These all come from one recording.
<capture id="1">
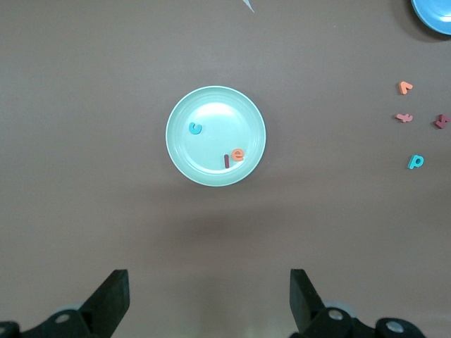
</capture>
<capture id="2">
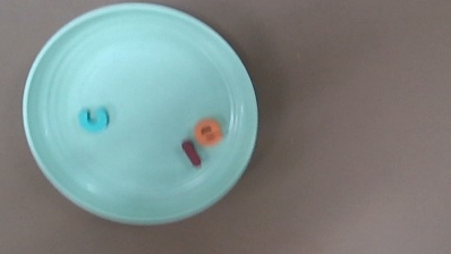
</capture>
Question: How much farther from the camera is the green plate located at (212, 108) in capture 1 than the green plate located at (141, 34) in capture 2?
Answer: 183 mm.

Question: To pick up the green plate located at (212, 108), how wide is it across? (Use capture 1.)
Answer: 198 mm.

